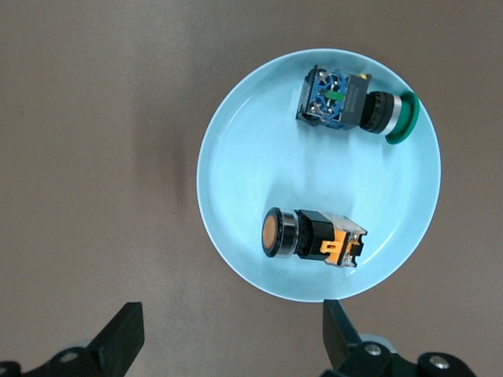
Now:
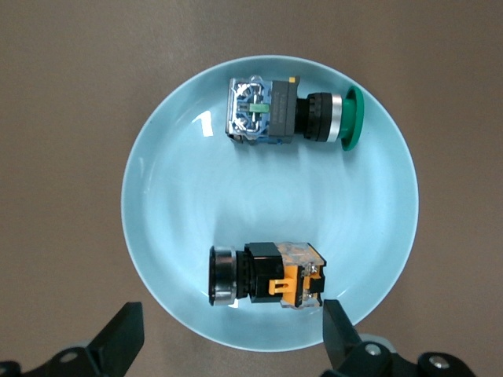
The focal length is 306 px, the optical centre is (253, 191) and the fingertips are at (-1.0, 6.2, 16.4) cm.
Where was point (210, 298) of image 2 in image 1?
[272, 251]
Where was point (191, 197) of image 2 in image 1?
[252, 163]
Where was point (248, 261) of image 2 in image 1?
[305, 224]
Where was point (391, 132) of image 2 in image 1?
[428, 135]
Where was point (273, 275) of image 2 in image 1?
[327, 237]
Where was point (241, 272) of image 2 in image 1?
[301, 232]
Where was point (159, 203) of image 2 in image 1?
[224, 166]
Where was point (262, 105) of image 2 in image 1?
[337, 94]
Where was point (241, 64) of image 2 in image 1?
[322, 54]
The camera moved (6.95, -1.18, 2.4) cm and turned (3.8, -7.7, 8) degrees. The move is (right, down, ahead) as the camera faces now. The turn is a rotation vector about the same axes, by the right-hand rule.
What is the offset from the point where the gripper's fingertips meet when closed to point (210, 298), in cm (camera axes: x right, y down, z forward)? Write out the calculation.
Match in image 1: (272, 251)
Lens distortion: small
Corrected for the turn = (272, 251) rotated by (-3.8, 7.7, -8) degrees = (324, 267)
Shift in x = 324 - 210 = 114 px
Pixels from centre = 324 - 253 = 71 px
Depth = (focal length * move right - pixels from centre * move ahead) / shift = (306 * 6.95 - 71 * 2.4) / 114 = (2126.7 - 170.4) / 114 = 1956.3 / 114 = 17.2 cm
Right of the camera = (x - centre x) * depth / focal length = (210 - 253) * 17.2 / 306 = -2.4 cm
Down from the camera = (y - centre y) * depth / focal length = (298 - 191) * 17.2 / 306 = 6.0 cm
Offset = (right, down, depth) - fingertips = (-2.4, 6.0, 17.2) - (-1.0, 6.2, 16.4) = (-1.4, -0.2, 0.8) cm
If I closed now, would that point be between the fingertips? maybe
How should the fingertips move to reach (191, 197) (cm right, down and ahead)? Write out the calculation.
Match in image 1: (252, 163)
Lens distortion: small
Corrected for the turn = (252, 163) rotated by (-3.8, 7.7, -8) degrees = (291, 181)
Shift in x = 291 - 191 = 100 px
Pixels from centre = 291 - 253 = 38 px
Depth = (focal length * move right - pixels from centre * move ahead) / shift = (306 * 6.95 - 38 * 2.4) / 100 = (2126.7 - 91.2) / 100 = 2035.5 / 100 = 20.4 cm
Right of the camera = (x - centre x) * depth / focal length = (191 - 253) * 20.4 / 306 = -4.1 cm
Down from the camera = (y - centre y) * depth / focal length = (197 - 191) * 20.4 / 306 = 0.4 cm
Offset = (right, down, depth) - fingertips = (-4.1, 0.4, 20.4) - (-1.0, 6.2, 16.4) = (-3.1, -5.8, 4.0) cm
If I closed now, would that point be between the fingertips? no
